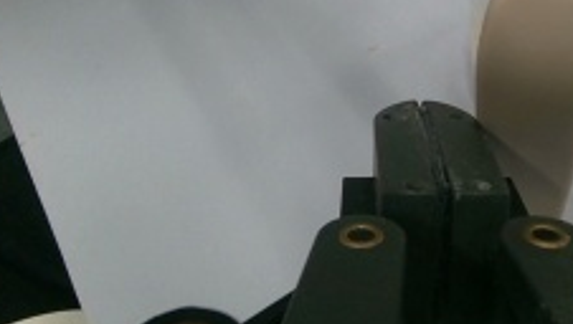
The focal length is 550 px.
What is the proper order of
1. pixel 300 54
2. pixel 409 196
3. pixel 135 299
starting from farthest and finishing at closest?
1. pixel 300 54
2. pixel 135 299
3. pixel 409 196

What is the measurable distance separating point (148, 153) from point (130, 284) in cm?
4.4

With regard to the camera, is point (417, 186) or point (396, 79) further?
point (396, 79)

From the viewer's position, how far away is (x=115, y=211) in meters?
0.18

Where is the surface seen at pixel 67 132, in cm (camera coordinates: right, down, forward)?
(-7.5, -1.1, 20.7)

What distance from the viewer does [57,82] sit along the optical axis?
0.724 ft

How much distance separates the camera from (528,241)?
0.07 m

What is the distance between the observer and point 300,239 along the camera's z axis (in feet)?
0.52

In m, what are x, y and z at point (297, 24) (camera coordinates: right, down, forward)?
(0.004, -0.049, 0.196)

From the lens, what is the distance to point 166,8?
221 mm

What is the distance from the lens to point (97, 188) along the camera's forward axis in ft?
0.62

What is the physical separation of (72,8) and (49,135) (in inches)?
2.41

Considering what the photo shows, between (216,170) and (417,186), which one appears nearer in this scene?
(417,186)

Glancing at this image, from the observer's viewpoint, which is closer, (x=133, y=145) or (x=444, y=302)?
(x=444, y=302)

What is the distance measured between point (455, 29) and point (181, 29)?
102 mm

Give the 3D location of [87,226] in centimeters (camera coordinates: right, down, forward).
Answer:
(-6.0, 2.0, 18.5)

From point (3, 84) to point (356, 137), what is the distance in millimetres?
144

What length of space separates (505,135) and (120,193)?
0.436 feet

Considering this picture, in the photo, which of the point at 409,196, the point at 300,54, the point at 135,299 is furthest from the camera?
the point at 300,54

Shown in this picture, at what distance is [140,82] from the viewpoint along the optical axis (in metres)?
0.21

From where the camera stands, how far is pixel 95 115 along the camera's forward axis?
0.21 meters

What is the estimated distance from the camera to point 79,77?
0.22 m
